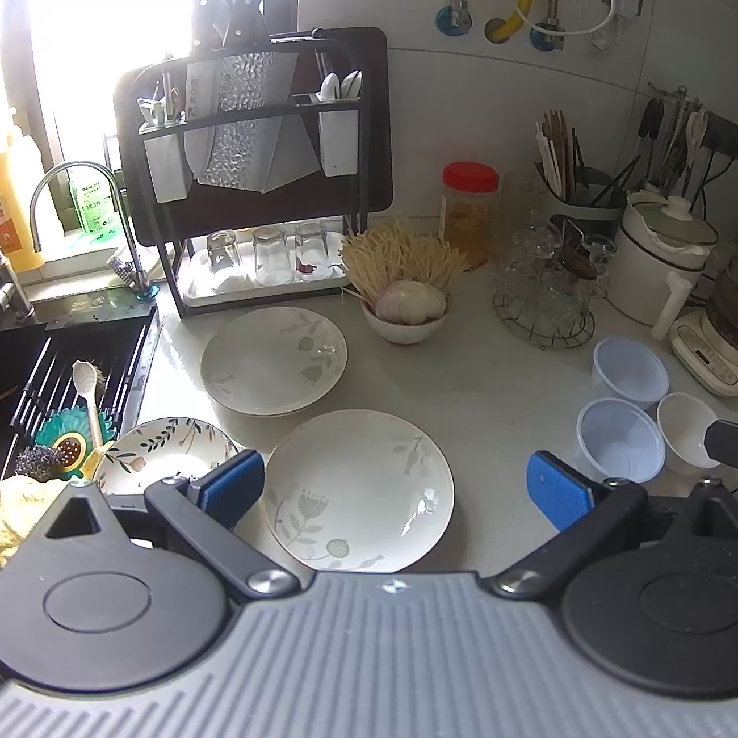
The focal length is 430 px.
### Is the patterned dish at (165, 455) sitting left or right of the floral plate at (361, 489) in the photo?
Left

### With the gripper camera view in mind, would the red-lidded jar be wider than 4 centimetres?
Yes

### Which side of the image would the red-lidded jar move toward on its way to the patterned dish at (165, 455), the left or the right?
Left

